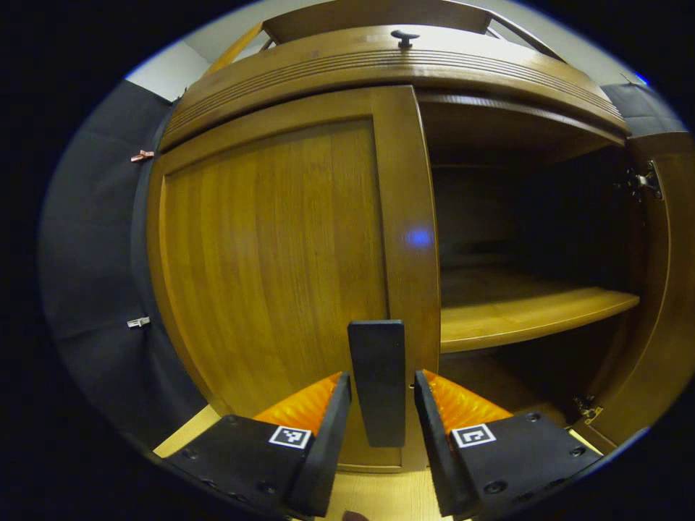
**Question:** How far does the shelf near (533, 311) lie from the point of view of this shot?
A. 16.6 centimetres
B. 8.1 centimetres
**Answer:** A. 16.6 centimetres

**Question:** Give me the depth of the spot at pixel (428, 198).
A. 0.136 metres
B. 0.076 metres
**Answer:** A. 0.136 metres

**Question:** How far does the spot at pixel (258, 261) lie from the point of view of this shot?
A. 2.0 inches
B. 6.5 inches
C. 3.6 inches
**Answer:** B. 6.5 inches

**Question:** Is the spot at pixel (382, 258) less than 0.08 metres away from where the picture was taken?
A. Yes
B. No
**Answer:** B. No

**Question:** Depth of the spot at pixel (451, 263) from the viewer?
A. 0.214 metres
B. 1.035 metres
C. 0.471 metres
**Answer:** C. 0.471 metres

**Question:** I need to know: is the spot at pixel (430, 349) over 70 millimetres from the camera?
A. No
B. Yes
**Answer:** B. Yes

